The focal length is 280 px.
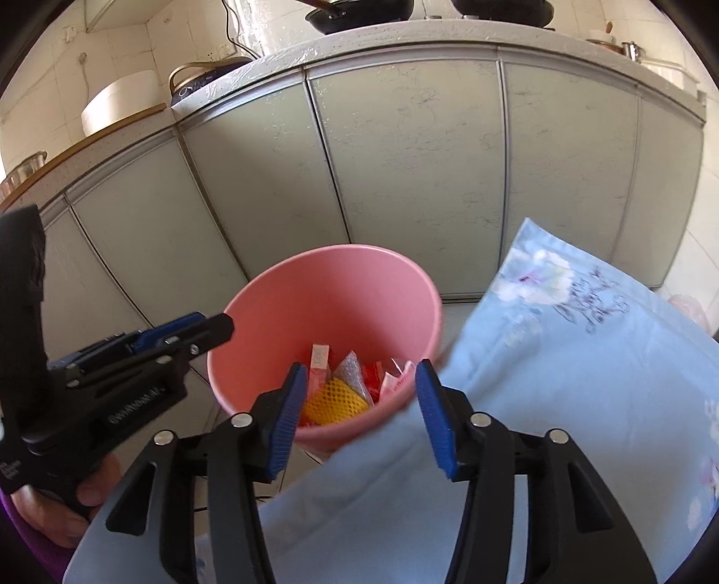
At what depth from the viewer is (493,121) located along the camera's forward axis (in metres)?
0.44

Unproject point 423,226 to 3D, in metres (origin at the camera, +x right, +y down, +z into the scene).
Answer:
(0.154, -0.173, 0.653)

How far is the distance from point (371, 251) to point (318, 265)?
7.0 centimetres

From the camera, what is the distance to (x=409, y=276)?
0.888 ft

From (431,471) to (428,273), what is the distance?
65.5cm

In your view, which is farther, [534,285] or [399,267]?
[399,267]

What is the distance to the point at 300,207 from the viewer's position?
2.177ft

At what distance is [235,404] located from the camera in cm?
19.4

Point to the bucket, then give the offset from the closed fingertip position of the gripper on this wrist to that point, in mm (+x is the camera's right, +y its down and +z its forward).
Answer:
(331, 287), offset (-37, -49, 217)

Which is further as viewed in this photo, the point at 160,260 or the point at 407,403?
the point at 160,260

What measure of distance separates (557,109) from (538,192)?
0.706 ft

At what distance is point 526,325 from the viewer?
190 millimetres

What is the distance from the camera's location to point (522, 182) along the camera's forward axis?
1.691 ft

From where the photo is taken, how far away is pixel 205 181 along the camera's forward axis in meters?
0.63

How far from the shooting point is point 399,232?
0.68 meters

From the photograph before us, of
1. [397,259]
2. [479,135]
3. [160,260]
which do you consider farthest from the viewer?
[160,260]

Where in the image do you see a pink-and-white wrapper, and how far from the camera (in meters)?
(318, 368), 0.354 meters

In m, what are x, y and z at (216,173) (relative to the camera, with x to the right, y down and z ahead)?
(-0.384, -0.328, 0.613)

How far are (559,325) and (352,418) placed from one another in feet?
0.58
